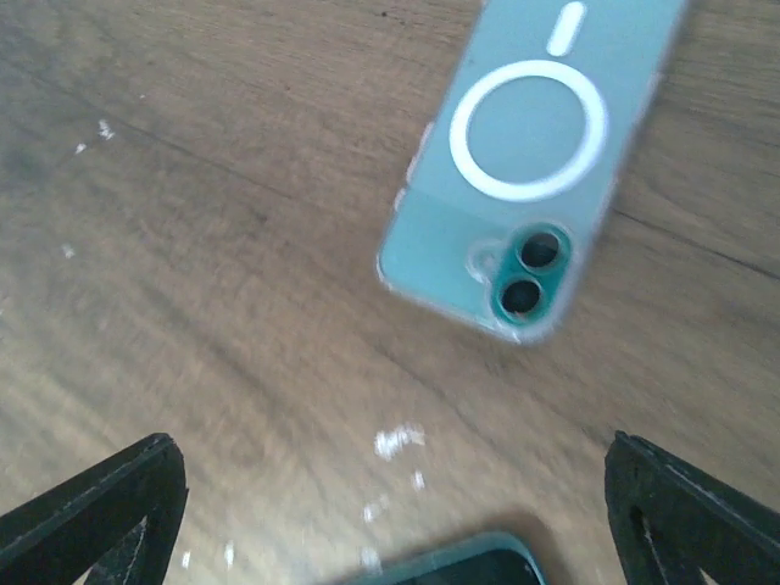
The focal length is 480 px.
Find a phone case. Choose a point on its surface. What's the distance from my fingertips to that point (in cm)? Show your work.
Where the fingertips would meet: pixel (395, 464), depth ≈ 9.5 cm
Phone case: pixel (502, 204), depth ≈ 17.6 cm
Forward = object depth − fingertip depth = 17.6 − 9.5 = 8.1 cm
Right of the fingertips ≈ 4.1 cm
Down from the fingertips ≈ -6.7 cm
Straight-line distance = √(forward² + right² + down²) = √(8.1² + 4.1² + (-6.7)²) = 11.3 cm
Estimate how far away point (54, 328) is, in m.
0.253
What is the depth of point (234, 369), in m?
0.213
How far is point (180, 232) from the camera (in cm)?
23.5
